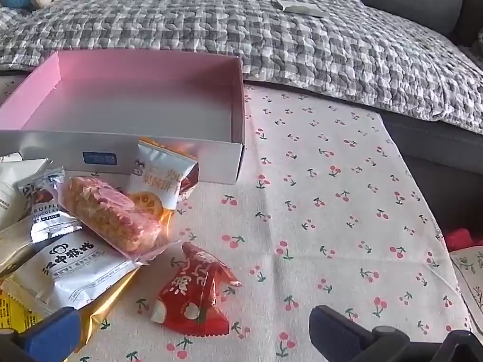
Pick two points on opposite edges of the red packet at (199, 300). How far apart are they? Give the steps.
Physical span ≈ 5.4 cm
Edge pixels: (183, 334), (219, 260)
Apparent span = √((219 − 183)² + (334 − 260)²) = 82 px
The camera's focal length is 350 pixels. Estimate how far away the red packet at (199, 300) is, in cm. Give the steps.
Distance from the camera = focal length × physical span / apparent span = 350 × 5.4 / 82 = 23.0 cm
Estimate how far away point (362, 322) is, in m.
0.237
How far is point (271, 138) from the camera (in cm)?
37.6
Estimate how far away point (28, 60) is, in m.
0.449
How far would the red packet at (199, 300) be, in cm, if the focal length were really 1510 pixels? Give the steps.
Distance from the camera = focal length × physical span / apparent span = 1510 × 5.4 / 82 = 99.4 cm
